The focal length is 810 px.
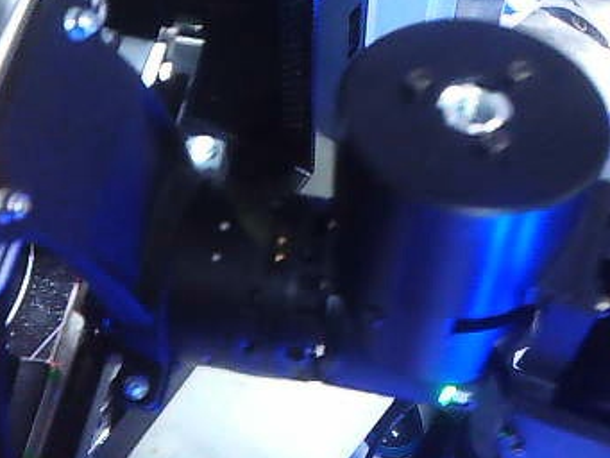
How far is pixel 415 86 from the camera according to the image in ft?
0.597

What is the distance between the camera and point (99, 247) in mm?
188

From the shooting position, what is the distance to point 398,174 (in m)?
0.168

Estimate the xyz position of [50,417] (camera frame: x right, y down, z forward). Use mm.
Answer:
(-67, 50, 222)

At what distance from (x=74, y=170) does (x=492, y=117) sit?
9.1 centimetres

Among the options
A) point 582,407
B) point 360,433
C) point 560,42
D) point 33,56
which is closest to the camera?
point 33,56

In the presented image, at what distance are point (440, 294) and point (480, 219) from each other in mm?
26

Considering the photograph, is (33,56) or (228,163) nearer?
(33,56)

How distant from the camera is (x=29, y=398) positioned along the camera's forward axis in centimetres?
22.1

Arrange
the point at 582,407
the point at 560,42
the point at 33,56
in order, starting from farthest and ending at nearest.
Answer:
1. the point at 560,42
2. the point at 582,407
3. the point at 33,56

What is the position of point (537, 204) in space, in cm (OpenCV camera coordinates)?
(4.7, -0.5, 16.1)

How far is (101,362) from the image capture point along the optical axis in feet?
0.759

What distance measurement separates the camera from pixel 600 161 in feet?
0.549

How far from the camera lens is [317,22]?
28.0 cm

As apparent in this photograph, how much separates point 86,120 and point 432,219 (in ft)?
0.255

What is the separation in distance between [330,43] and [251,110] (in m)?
0.057

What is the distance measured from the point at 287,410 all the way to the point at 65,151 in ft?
0.648

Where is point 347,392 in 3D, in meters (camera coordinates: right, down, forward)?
(0.018, 0.069, 0.347)

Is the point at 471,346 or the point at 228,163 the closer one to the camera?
the point at 471,346

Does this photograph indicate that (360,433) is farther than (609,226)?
Yes

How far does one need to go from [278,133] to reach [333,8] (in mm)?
78

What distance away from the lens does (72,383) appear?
0.225 meters

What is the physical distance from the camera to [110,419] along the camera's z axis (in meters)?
0.238
